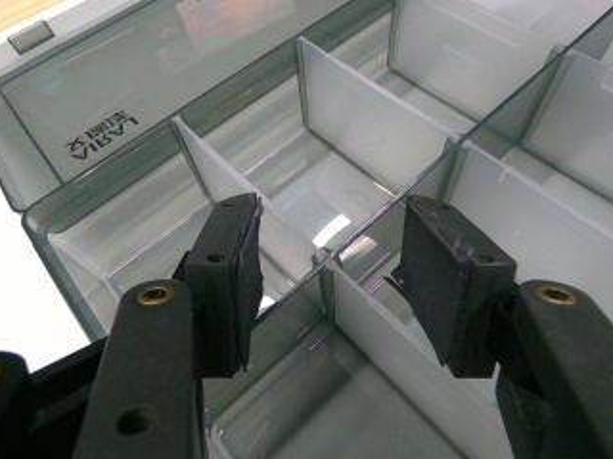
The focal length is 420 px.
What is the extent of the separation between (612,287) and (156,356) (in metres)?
0.106

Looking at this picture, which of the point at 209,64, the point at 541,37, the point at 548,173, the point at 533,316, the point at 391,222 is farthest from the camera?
the point at 209,64

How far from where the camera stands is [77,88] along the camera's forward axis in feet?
0.626

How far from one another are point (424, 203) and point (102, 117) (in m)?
0.154

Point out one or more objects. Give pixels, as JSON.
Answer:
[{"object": "thin clear divider", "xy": [357, 245]}]

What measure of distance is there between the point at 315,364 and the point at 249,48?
14.8 cm

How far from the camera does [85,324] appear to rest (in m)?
0.084

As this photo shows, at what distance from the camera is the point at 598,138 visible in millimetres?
129

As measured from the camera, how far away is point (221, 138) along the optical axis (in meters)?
0.169

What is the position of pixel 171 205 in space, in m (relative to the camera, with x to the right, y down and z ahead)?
(-0.049, -0.009, 0.151)

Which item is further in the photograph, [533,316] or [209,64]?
[209,64]

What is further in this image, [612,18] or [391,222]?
[612,18]

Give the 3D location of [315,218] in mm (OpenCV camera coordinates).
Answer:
(3, -4, 147)

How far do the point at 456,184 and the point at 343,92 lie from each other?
0.151 feet

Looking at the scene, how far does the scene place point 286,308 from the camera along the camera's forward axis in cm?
8.6

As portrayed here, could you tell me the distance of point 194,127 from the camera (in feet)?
0.415

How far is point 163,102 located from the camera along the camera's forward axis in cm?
18.2

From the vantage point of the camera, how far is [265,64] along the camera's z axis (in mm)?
131
